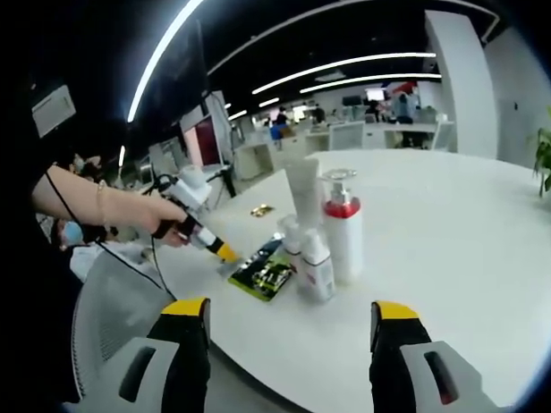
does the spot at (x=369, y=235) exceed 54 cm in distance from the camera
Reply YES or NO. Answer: NO
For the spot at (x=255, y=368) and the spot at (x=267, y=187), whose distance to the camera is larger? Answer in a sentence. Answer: From the camera's viewpoint, the farther of the spot at (x=255, y=368) and the spot at (x=267, y=187) is the spot at (x=267, y=187).
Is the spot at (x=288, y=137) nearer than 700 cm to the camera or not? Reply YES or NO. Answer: YES
